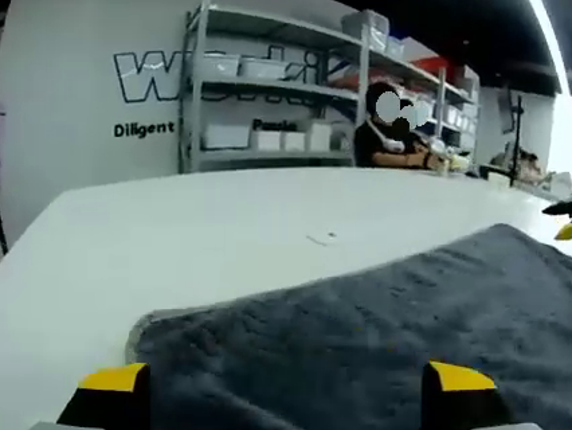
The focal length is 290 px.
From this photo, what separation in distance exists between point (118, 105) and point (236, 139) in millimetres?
1055

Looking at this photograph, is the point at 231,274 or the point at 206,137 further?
the point at 206,137

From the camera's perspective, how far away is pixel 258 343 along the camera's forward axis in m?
0.17

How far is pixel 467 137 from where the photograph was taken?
399.1cm

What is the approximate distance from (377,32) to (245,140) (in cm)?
175.5

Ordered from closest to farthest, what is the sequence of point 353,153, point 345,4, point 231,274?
point 231,274, point 353,153, point 345,4

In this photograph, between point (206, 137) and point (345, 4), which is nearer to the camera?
point (206, 137)

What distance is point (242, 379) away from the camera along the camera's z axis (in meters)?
0.14

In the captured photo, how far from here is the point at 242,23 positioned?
1922 millimetres

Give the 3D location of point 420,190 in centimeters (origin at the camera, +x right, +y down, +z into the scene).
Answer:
(41.8, -8.5, 81.6)

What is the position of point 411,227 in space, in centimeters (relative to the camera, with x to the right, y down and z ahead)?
(21.4, 1.8, 45.4)

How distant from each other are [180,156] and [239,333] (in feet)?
7.88

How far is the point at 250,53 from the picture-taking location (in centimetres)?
237.3

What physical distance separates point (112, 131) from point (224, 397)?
2.42 m

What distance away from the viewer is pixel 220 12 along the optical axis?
1630 millimetres

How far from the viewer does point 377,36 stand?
92.85 inches

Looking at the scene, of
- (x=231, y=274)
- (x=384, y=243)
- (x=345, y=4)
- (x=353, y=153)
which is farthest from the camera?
(x=345, y=4)

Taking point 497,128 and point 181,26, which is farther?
point 497,128

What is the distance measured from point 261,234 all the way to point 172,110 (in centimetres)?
222.9

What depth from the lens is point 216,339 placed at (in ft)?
0.55

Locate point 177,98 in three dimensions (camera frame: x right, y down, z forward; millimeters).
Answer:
(-913, -1013, 2177)

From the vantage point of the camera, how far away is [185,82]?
83.81 inches

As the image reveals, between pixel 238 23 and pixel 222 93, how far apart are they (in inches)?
26.44
